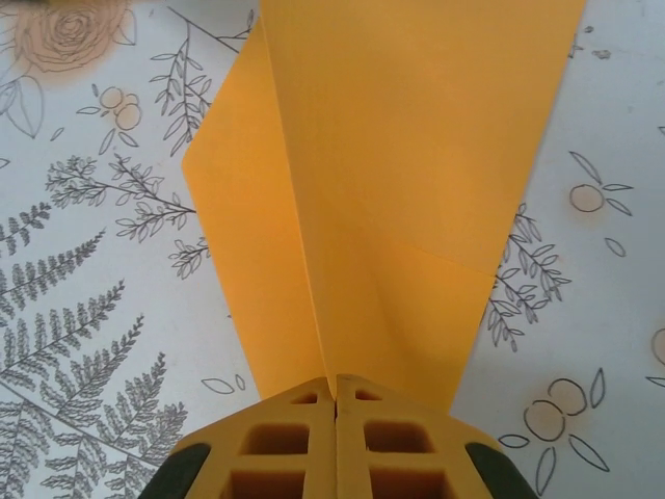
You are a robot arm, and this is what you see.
the surface at (285, 331)/the surface at (242, 44) closer to camera ... The surface at (285, 331).
line length the surface at (596, 204) to the surface at (617, 401) ... 50 mm.
est. distance the surface at (365, 105) to the surface at (242, 44) ... 49 mm.
range offset the surface at (517, 285) behind the surface at (281, 400) ... 27 mm.
